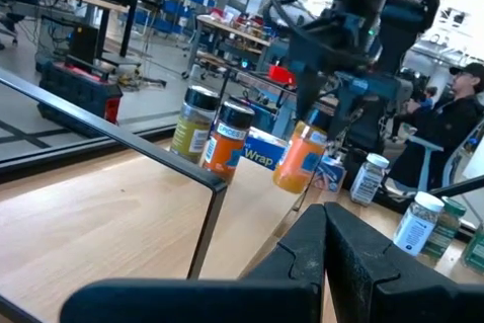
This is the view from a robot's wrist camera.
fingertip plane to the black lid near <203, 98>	338 mm.
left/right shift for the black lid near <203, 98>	Left by 126 mm.
